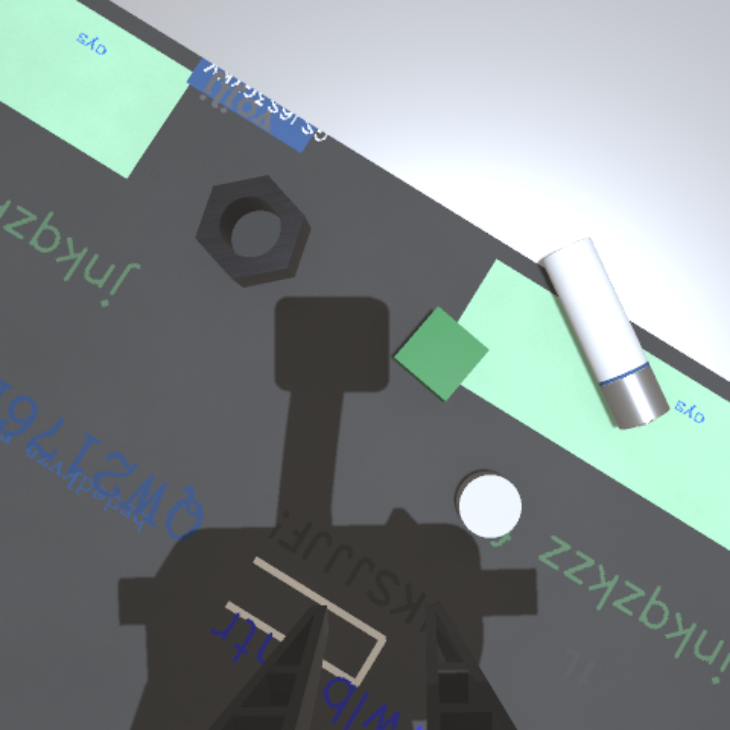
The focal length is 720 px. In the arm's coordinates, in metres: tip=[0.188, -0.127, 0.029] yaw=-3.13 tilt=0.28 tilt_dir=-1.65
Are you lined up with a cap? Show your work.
Cap: pixel (488, 504)
Spot straight below the gripper: (388, 528)
Error right in the picture ≈ 0.034 m
Error up in the picture ≈ 0.010 m
Picture right, in the arm's axes = (cos(yaw), sin(yaw)) = (cos(-3.13), sin(-3.13)) = (-1.000, -0.012)
Picture up, in the arm's axes = (-sin(yaw), cos(yaw)) = (0.012, -1.000)
Move = error right * picture right + error up * picture up = 0.034 * (-1.000, -0.012) + 0.010 * (0.012, -1.000) = (-0.034, -0.010) m
New position = tip + move = (0.188, -0.127) + (-0.034, -0.010) = (0.154, -0.137) m
Length of the move = sqrt((-0.034)^2 + (-0.010)^2) = 0.035 m
Lined up (within 0.02 m)? 0.035 >= 0.02, so no
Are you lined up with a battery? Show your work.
Battery: pixel (606, 335)
Spot straight below the gripper: (388, 528)
Error right in the picture ≈ 0.074 m
Error up in the picture ≈ 0.065 m
Picture right, in the arm's axes = (cos(yaw), sin(yaw)) = (cos(-3.13), sin(-3.13)) = (-1.000, -0.012)
Picture up, in the arm's axes = (-sin(yaw), cos(yaw)) = (0.012, -1.000)
Move = error right * picture right + error up * picture up = 0.074 * (-1.000, -0.012) + 0.065 * (0.012, -1.000) = (-0.073, -0.066) m
New position = tip + move = (0.188, -0.127) + (-0.073, -0.066) = (0.115, -0.193) m
Length of the move = sqrt((-0.073)^2 + (-0.066)^2) = 0.098 m
Lined up (within 0.02 m)? 0.098 >= 0.02, so no
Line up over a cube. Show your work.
Cube: pixel (441, 355)
Spot straight below the gripper: (388, 528)
Error right in the picture ≈ 0.019 m
Error up in the picture ≈ 0.059 m
Picture right, in the arm's axes = (cos(yaw), sin(yaw)) = (cos(-3.13), sin(-3.13)) = (-1.000, -0.012)
Picture up, in the arm's axes = (-sin(yaw), cos(yaw)) = (0.012, -1.000)
Move = error right * picture right + error up * picture up = 0.019 * (-1.000, -0.012) + 0.059 * (0.012, -1.000) = (-0.018, -0.059) m
New position = tip + move = (0.188, -0.127) + (-0.018, -0.059) = (0.170, -0.186) m
Length of the move = sqrt((-0.018)^2 + (-0.059)^2) = 0.062 m
Lined up before the move (within 0.02 m)? 0.062 >= 0.02, so no
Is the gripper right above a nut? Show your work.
Nut: pixel (239, 206)
Spot straight below the gripper: (388, 528)
Error right in the picture ≈ -0.050 m
Error up in the picture ≈ 0.112 m
Picture right, in the arm's axes = (cos(yaw), sin(yaw)) = (cos(-3.13), sin(-3.13)) = (-1.000, -0.012)
Picture up, in the arm's axes = (-sin(yaw), cos(yaw)) = (0.012, -1.000)
Move = error right * picture right + error up * picture up = -0.050 * (-1.000, -0.012) + 0.112 * (0.012, -1.000) = (0.051, -0.111) m
New position = tip + move = (0.188, -0.127) + (0.051, -0.111) = (0.239, -0.238) m
Length of the move = sqrt(0.051^2 + (-0.111)^2) = 0.122 m
Lined up (within 0.02 m)? 0.122 >= 0.02, so no
